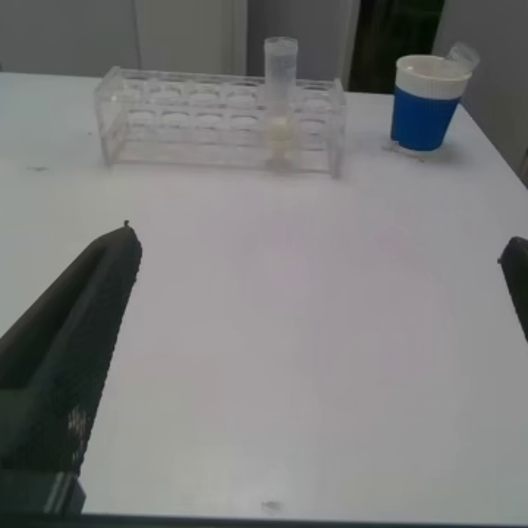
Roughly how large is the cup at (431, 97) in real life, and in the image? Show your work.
True size ~ 10.0 cm
Edge pixels: (427, 149), (435, 56)
Size in pixels = sqrt((435 - 427)**2 + (149 - 56)**2) = 93 px
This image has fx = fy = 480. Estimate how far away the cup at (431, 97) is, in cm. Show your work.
Distance from the camera = focal length * true size / size in pixels = 480 * 10.0 / 93 = 51.6 cm
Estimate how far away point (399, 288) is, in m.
0.365
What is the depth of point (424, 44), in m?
2.325
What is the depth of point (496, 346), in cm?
32.7
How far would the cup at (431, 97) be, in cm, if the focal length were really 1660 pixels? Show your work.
Distance from the camera = focal length * true size / size in pixels = 1660 * 10.0 / 93 = 178.5 cm
